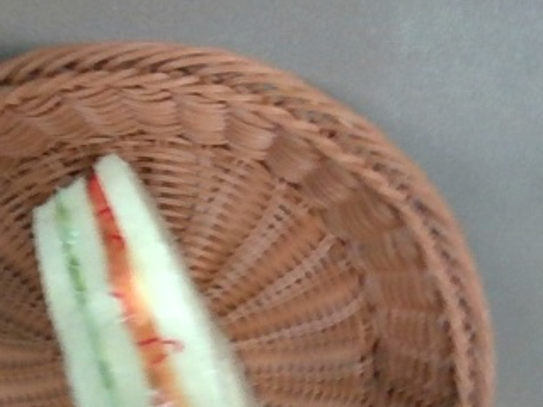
What's the depth of the sandwich at (147, 368) in this frame, in millimeters?
I'd say 216mm.

Give me the range from the camera to the point at (36, 154). Answer in millimeters.
The depth is 278mm.

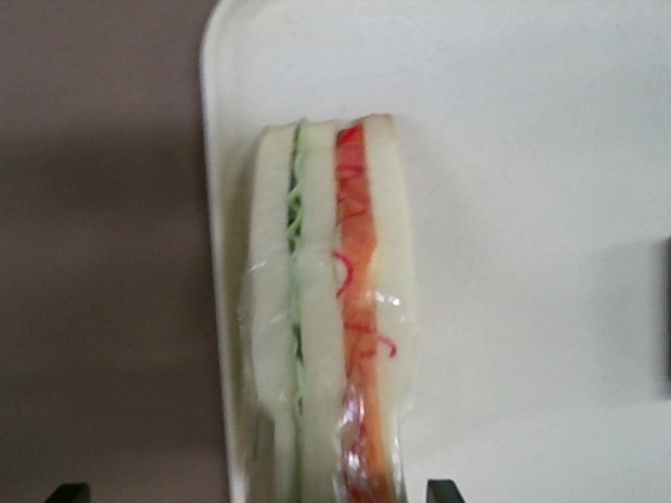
What's the depth of the point at (356, 26) in this frame, in millimeters?
I'd say 207mm.

Give me the range from the camera to the cream tray at (578, 116). Answer in millimeters.
The depth is 222mm.

